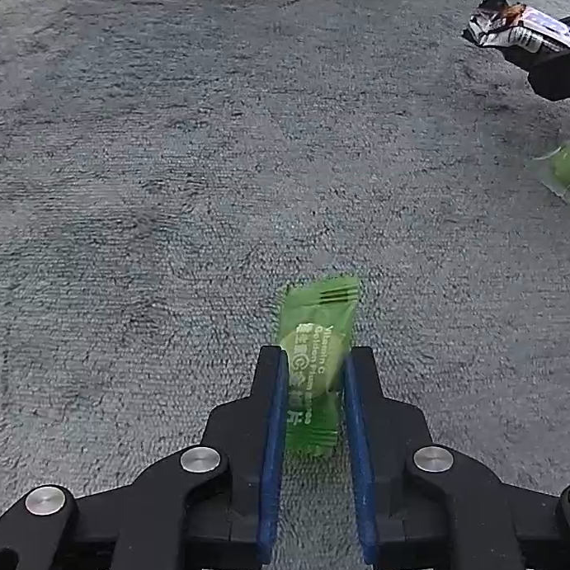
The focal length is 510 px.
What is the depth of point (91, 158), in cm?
16.0
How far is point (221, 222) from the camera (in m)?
0.154
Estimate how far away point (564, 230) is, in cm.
16.8
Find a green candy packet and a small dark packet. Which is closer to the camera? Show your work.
Green candy packet: at (314, 332), depth ≈ 12.6 cm
Small dark packet: at (511, 27), depth ≈ 17.6 cm
Comparison: 12.6 < 17.6
Closer: green candy packet
